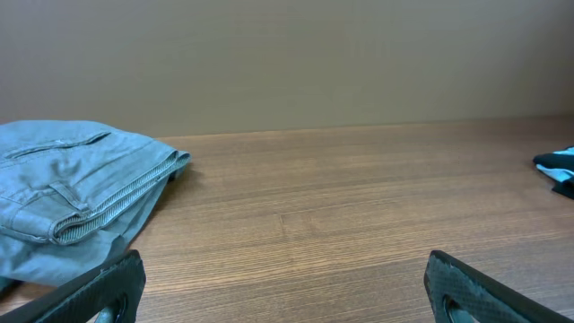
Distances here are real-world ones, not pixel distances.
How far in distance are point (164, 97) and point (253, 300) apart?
42.8 cm

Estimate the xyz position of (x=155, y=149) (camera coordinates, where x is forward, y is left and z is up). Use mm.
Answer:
(403, 184, 18)

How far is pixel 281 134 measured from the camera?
2.031 feet

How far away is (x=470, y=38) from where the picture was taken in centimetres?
61.6

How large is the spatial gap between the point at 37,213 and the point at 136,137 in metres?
0.172

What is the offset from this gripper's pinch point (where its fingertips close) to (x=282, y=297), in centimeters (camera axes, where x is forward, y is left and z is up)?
(18.6, 0.5, -9.7)

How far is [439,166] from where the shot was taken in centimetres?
51.6

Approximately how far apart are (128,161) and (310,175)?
0.870 ft

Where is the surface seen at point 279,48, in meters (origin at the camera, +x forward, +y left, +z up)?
(0.551, 0.016, 0.215)

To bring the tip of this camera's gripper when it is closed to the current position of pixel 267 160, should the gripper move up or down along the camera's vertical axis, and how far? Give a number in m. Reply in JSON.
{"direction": "up", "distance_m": 0.038}

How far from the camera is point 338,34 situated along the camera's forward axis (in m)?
0.559

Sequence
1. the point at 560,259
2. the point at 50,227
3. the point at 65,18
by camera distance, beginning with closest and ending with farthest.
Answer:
the point at 50,227, the point at 560,259, the point at 65,18

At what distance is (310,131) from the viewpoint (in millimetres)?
633

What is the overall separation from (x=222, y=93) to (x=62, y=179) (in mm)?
319

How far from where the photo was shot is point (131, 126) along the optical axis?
571mm

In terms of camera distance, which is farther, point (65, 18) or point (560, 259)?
point (65, 18)

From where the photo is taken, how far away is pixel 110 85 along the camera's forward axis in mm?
526

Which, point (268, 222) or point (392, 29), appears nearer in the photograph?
point (268, 222)

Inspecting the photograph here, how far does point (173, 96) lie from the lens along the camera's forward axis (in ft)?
1.829

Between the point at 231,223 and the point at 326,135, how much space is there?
1.043ft

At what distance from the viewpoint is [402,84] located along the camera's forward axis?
25.18 inches

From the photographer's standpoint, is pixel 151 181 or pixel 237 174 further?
pixel 237 174

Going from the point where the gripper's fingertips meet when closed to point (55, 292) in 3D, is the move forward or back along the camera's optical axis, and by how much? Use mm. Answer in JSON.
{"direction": "back", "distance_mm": 29}

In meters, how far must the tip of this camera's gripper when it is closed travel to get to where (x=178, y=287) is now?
0.238

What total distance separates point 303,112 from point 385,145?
7.20 inches

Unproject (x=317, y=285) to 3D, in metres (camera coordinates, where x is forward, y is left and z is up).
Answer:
(0.294, -0.029, -0.125)

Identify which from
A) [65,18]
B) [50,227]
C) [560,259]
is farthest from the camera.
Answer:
[65,18]
